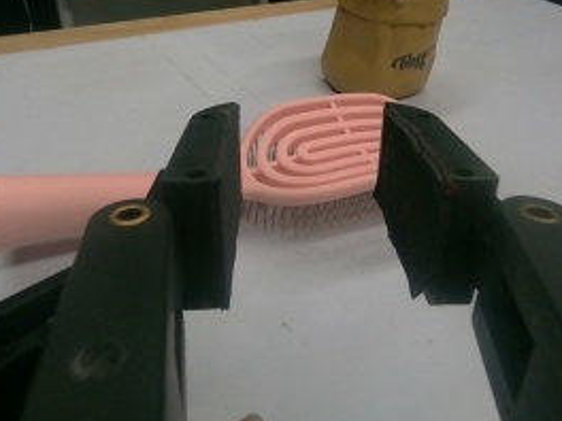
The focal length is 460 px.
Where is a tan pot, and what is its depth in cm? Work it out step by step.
Position in the image: (382, 39)
Endpoints: (335, 21), (434, 46)
Size in the image = sqrt((434 - 335)^2 + (46 - 21)^2) = 102 px
True size ≈ 7.3 cm
Depth = focal length * true size / size in the image = 460 * 7.3 / 102 = 32.9 cm
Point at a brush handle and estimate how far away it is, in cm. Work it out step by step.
Position in the image: (37, 209)
Endpoints: (67, 174), (68, 236)
Size in the image = sqrt((68 - 67)^2 + (236 - 174)^2) = 62 px
True size ≈ 2.6 cm
Depth = focal length * true size / size in the image = 460 * 2.6 / 62 = 19.3 cm
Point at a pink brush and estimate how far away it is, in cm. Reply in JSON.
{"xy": [311, 143], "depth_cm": 22.9}
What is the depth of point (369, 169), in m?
0.21
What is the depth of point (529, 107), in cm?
35.5
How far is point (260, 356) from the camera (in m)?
0.17
